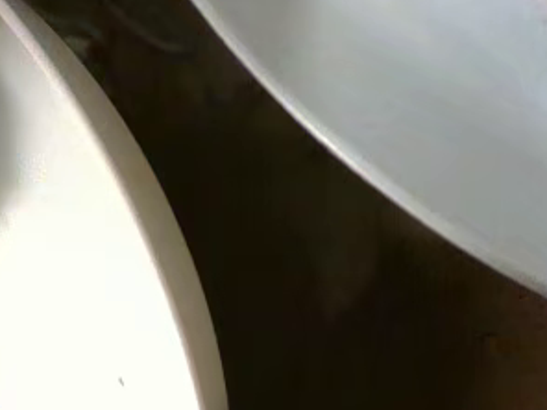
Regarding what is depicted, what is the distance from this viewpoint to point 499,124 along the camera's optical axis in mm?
77

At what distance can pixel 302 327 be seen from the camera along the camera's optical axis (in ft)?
0.310

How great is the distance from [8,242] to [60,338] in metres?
0.021

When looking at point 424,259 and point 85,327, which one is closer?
point 424,259

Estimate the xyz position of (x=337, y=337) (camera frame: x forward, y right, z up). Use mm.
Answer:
(92, 10, -20)

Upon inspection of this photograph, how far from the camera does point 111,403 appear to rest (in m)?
0.106

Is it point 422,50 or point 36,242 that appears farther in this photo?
point 36,242

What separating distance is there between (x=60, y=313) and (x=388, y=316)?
6.0 cm

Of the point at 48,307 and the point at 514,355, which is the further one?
the point at 48,307

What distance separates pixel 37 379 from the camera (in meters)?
0.114

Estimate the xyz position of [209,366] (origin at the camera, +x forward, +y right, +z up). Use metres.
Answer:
(0.084, -0.009, -0.023)

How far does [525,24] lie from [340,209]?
0.107ft

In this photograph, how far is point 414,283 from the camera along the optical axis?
87 mm

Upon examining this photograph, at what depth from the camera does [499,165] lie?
75mm

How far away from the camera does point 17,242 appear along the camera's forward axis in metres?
0.110

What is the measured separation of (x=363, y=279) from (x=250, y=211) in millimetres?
20

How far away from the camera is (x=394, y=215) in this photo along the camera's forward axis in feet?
0.282

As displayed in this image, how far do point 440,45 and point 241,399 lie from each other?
6.4 cm

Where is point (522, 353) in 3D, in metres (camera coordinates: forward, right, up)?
(0.082, 0.033, -0.020)

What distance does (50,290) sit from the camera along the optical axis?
0.108 metres
